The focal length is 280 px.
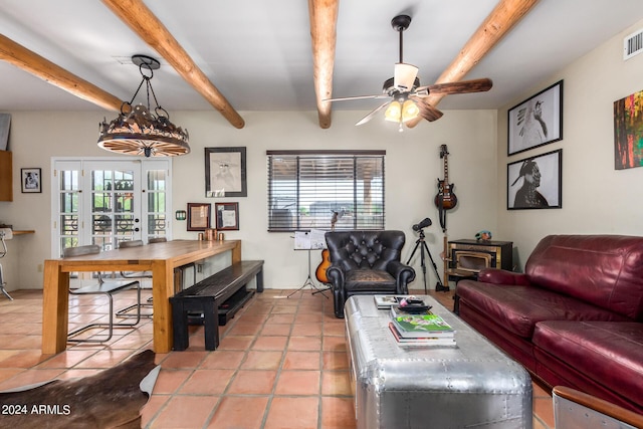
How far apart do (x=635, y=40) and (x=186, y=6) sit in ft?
11.7

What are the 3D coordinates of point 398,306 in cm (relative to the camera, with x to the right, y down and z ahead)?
(53, 64, 196)

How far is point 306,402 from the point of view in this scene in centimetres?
167

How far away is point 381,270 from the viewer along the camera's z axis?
3.44 meters

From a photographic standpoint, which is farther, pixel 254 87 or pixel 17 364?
pixel 254 87

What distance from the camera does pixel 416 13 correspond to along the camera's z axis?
2.17 m

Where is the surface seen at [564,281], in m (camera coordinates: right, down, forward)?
(1.94, 0.54, 2.27)

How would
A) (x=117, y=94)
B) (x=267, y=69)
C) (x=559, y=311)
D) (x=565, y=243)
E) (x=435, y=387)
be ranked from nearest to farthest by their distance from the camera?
(x=435, y=387), (x=559, y=311), (x=565, y=243), (x=267, y=69), (x=117, y=94)

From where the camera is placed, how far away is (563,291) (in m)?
2.28

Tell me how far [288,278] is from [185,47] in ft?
10.2

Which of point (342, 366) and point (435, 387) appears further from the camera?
point (342, 366)

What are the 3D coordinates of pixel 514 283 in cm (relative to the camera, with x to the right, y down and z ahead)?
(181, 65, 265)

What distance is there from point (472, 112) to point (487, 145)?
541mm

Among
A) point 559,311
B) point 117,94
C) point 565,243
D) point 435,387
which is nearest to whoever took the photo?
point 435,387

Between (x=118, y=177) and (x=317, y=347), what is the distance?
3915mm

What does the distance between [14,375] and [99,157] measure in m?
3.19

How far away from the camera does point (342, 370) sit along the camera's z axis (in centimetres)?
203

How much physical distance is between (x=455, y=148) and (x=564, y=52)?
1.63 m

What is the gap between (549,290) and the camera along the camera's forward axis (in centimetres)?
242

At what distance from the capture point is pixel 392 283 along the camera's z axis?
9.62 ft

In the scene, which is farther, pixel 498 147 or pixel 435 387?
pixel 498 147

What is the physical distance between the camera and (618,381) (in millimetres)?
1295

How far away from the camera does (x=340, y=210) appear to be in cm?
421
